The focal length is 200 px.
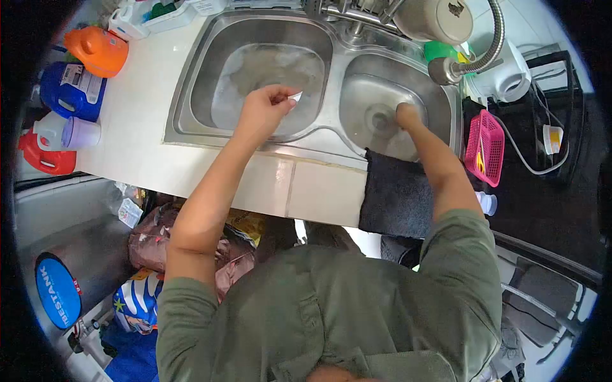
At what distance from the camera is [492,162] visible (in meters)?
0.367

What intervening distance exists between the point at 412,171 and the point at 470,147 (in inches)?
7.84

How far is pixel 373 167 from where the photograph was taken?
1.232ft

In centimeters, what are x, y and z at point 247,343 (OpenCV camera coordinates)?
(-7.0, 15.6, 15.7)

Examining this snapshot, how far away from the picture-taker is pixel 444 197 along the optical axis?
249mm

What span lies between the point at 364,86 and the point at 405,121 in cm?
20.3

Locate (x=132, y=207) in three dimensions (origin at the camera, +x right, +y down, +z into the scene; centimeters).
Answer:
(-92.1, 5.1, 67.1)

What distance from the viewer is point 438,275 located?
17.0 cm

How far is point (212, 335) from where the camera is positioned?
15.8 cm

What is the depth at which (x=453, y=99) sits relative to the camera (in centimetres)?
39.2

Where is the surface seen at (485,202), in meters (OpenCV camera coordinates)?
(0.418, 0.013, 0.339)

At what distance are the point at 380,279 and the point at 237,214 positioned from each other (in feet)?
2.850

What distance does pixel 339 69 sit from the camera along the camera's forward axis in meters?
0.365

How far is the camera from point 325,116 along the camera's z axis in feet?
1.236

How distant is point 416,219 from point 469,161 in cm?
21.6

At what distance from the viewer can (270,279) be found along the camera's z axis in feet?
0.922
